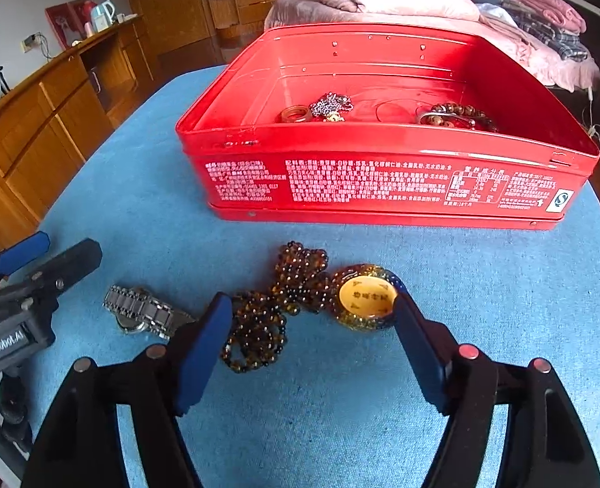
estimated depth of the surface at (x=185, y=24) (m) = 2.479
Distance (the surface at (x=197, y=406), the surface at (x=341, y=446)) (m) = 0.070
camera depth of the surface at (x=197, y=406) (m) = 0.112
the surface at (x=330, y=36) range from camera (m) = 0.242
the surface at (x=341, y=446) camera depth (m) = 0.095
